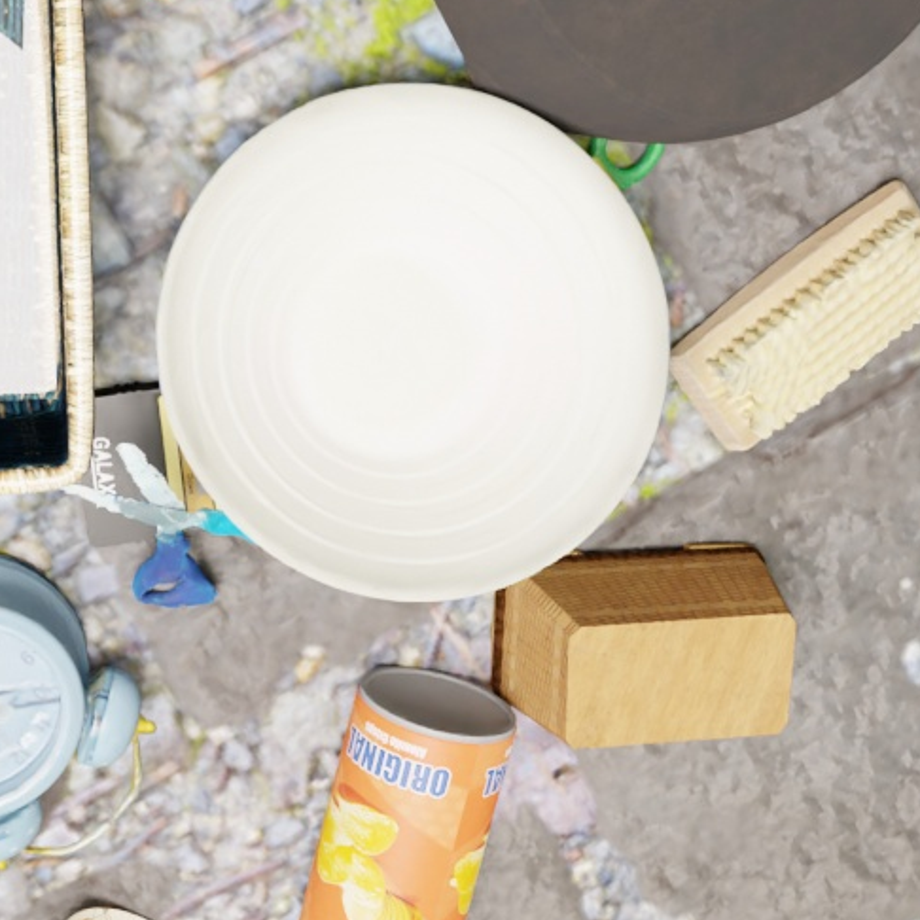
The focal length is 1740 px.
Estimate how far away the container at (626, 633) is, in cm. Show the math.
Opposite edges: (491, 656), (796, 637)
Real size ≈ 11.8 cm
Size in the image = √((796 − 491)² + (656 − 637)²) = 306 px
Distance = focal length × real size / size in the image = 1740 × 11.8 / 306 = 67.1 cm
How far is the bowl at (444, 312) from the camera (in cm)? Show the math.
Opposite edges: (412, 84), (412, 602)
Real size ≈ 18.2 cm
Size in the image = 602 − 84 = 518 px
Distance = focal length × real size / size in the image = 1740 × 18.2 / 518 = 61.1 cm
